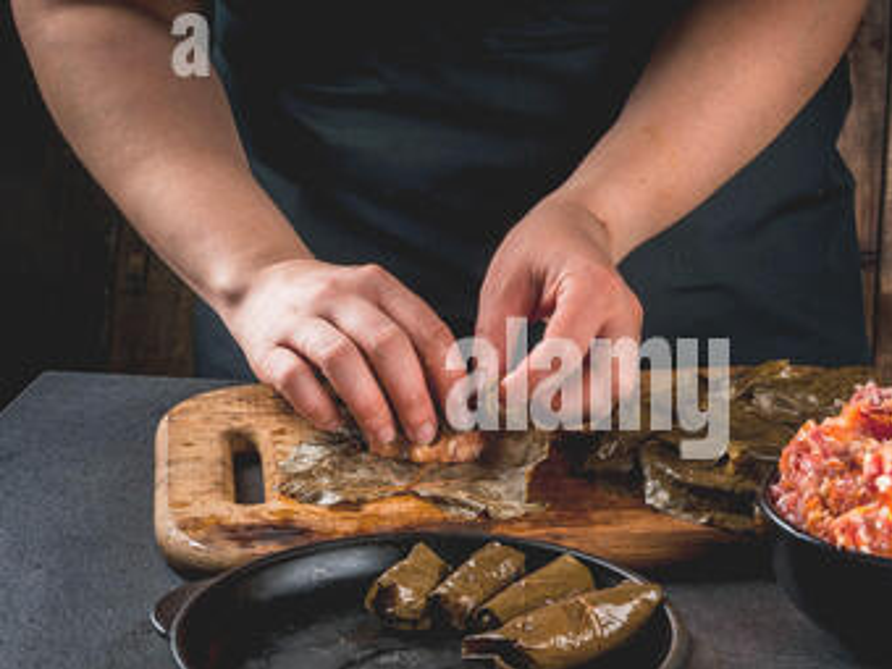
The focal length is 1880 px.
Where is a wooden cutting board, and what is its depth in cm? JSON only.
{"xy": [292, 523], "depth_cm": 104.4}
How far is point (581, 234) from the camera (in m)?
1.142
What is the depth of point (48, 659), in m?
0.891
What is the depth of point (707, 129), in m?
1.249
